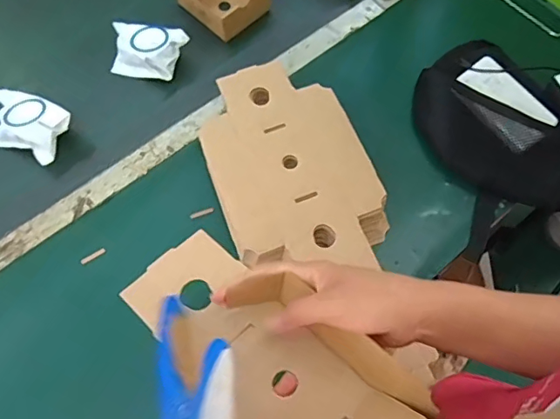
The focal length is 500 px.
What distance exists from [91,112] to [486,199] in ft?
1.859

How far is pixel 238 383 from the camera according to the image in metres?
0.401

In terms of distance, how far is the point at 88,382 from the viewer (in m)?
0.615

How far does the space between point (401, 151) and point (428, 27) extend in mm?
235

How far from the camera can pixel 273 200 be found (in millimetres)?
624

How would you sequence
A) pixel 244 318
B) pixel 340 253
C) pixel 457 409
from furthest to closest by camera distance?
pixel 340 253
pixel 244 318
pixel 457 409

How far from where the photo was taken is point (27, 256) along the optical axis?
0.642 metres

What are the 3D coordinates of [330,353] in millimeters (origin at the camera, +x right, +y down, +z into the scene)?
(41, 117, 409)

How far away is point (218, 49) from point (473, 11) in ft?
1.351

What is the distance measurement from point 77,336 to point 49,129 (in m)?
0.266

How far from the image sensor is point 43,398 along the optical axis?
59.9 cm

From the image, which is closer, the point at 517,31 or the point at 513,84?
the point at 513,84

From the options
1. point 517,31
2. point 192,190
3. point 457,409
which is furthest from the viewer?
point 517,31

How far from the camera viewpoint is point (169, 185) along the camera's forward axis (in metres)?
0.665

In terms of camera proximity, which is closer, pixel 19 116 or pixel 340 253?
pixel 340 253

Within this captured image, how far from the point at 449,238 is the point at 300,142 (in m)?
0.227

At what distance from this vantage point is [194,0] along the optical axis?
75.5 centimetres

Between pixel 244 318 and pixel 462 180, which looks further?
pixel 462 180

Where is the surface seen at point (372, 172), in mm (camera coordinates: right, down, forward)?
(116, -46, 629)

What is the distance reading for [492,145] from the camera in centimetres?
67.5

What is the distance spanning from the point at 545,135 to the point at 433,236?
0.201 meters

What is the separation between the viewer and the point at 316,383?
15.72 inches

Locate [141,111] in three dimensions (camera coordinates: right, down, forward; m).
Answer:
(-0.204, -0.145, 0.760)
